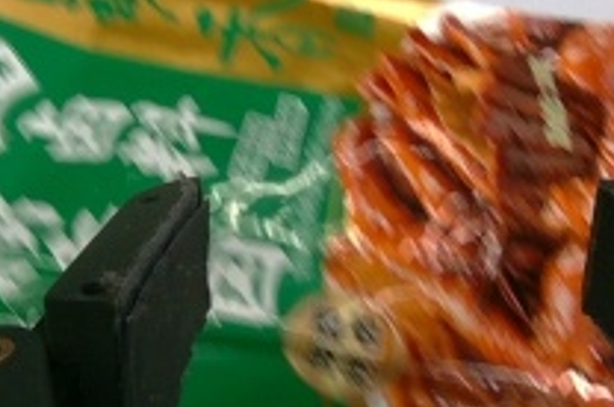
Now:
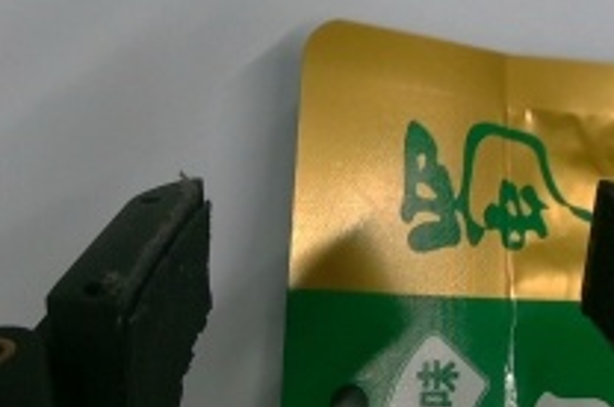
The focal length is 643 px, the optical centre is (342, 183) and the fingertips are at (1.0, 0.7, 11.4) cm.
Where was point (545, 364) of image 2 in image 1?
[90, 81]
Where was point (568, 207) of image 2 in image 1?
[158, 11]
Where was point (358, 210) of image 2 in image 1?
out of view
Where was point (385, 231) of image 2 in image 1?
out of view
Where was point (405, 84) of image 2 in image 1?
out of view
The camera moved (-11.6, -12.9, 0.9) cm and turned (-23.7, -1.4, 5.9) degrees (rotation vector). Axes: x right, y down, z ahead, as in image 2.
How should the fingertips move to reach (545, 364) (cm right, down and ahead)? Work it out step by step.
In image 1: (90, 81)
Lens distortion: small
With the camera's turn undone = (90, 81) rotated by (23.7, 1.4, -5.9) degrees = (43, -194)
Parallax in y = -194 - 364 = -558 px
Pixels from centre = -194 - 183 = -377 px
Depth = (focal length × move down - pixels from centre × move ahead) / parallax = (643 × (-12.9) - (-377) × 0.9) / (-558) = (-8294.7 - (-339.3)) / (-558) = -7955.4 / (-558) = 14.3 cm
Right of the camera = (x - centre x) × depth / focal length = (545 - 342) × 14.3 / 643 = 4.5 cm
Down from the camera = (y - centre y) × depth / focal length = (364 - 183) × 14.3 / 643 = 4.0 cm
From the fingertips = (right, down, depth) - fingertips = (4.5, 4.0, 14.3) - (1.0, 0.7, 11.4) = (3.5, 3.3, 2.9) cm
Would the fingertips close on that exact spot? no
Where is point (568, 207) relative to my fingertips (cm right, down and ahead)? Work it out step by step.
In image 1: (158, 11)
Lens distortion: small
With the camera's turn undone = (158, 11) rotated by (23.7, 1.4, -5.9) degrees = (99, -302)
Parallax in y = -302 - 207 = -509 px
Pixels from centre = -302 - 183 = -485 px
Depth = (focal length × move down - pixels from centre × move ahead) / parallax = (643 × (-12.9) - (-485) × 0.9) / (-509) = (-8294.7 - (-436.5)) / (-509) = -7858.2 / (-509) = 15.4 cm
Right of the camera = (x - centre x) × depth / focal length = (568 - 342) × 15.4 / 643 = 5.4 cm
Down from the camera = (y - centre y) × depth / focal length = (207 - 183) × 15.4 / 643 = 0.6 cm
From the fingertips = (right, down, depth) - fingertips = (5.4, 0.6, 15.4) - (1.0, 0.7, 11.4) = (4.4, -0.1, 4.0) cm
Would the fingertips close on that exact spot? no
